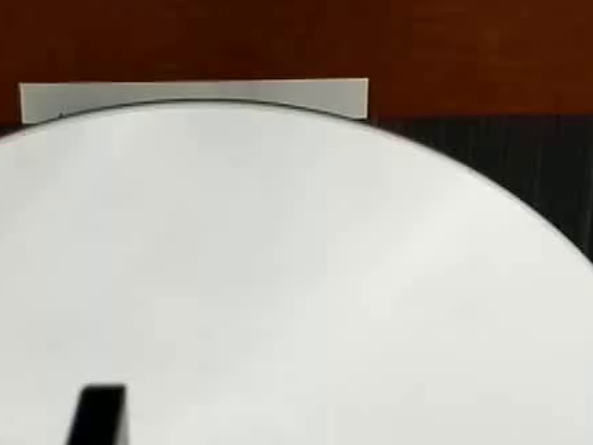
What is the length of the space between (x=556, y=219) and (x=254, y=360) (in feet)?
2.708

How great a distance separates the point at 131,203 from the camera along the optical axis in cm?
52.1

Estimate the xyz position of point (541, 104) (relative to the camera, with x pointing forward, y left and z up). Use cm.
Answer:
(126.5, -29.7, 14.2)

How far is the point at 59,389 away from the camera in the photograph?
0.542m

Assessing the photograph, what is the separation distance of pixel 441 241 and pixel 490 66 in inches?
28.92

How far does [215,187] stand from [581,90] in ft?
2.782

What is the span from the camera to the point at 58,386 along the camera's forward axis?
54.2 centimetres

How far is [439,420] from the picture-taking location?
0.585m

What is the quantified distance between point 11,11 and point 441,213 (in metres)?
0.775

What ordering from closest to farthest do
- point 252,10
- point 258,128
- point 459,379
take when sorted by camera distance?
point 258,128 < point 459,379 < point 252,10

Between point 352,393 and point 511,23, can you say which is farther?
point 511,23

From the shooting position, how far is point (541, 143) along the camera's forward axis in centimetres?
127.7

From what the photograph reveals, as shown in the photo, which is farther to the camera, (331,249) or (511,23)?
(511,23)

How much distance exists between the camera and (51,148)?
50.5cm

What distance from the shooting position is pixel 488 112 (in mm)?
1259

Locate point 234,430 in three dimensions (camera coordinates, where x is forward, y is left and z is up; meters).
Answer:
(0.569, 0.036, -0.122)

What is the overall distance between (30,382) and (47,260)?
2.89 inches

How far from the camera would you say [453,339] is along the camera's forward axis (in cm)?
57.3

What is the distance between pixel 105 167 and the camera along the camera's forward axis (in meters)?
0.513

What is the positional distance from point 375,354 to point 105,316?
6.14 inches

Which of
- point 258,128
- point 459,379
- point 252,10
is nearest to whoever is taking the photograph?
point 258,128

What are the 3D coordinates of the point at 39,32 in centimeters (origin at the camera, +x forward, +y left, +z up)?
(117.0, 30.5, 22.4)

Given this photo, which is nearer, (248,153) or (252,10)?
(248,153)
